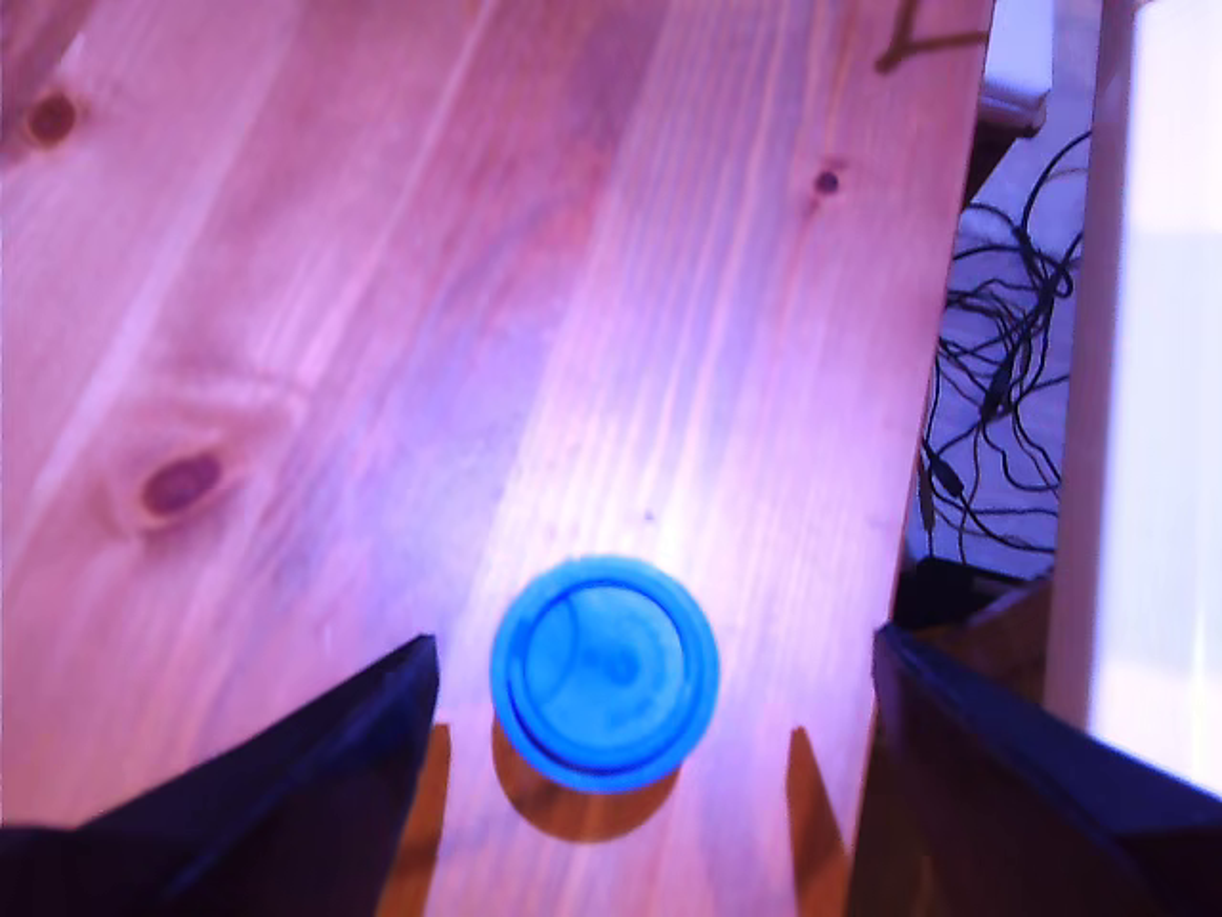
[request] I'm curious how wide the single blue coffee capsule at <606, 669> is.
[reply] Approx. 4 centimetres.
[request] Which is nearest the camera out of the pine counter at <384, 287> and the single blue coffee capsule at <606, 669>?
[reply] The single blue coffee capsule.
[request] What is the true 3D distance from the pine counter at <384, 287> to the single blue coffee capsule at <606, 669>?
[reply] Approx. 11 centimetres.
